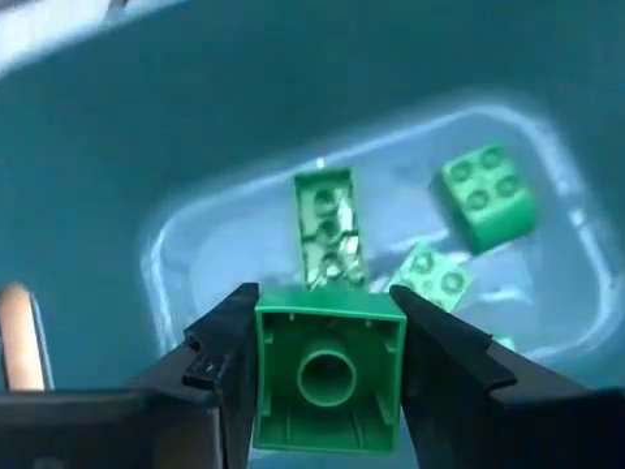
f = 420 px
- Assess if the point at (214, 405) is at a larger distance from the camera than the green block at (327, 375).
1) Yes
2) No
- 2)
- Of the two, the point at (139, 295) and the point at (212, 366), which one is farther back?
1) the point at (139, 295)
2) the point at (212, 366)
- 1)
- how far away is the point at (552, 288) from the camera in this shot
1) 14 cm
2) 22 cm
- 2)
- Where along the depth axis is the point at (518, 253), counting from the camera?
1) 32 cm
2) 22 cm
- 2)
- Nearer to camera: the point at (258, 155), or the point at (31, 280)?
1) the point at (258, 155)
2) the point at (31, 280)
- 2)
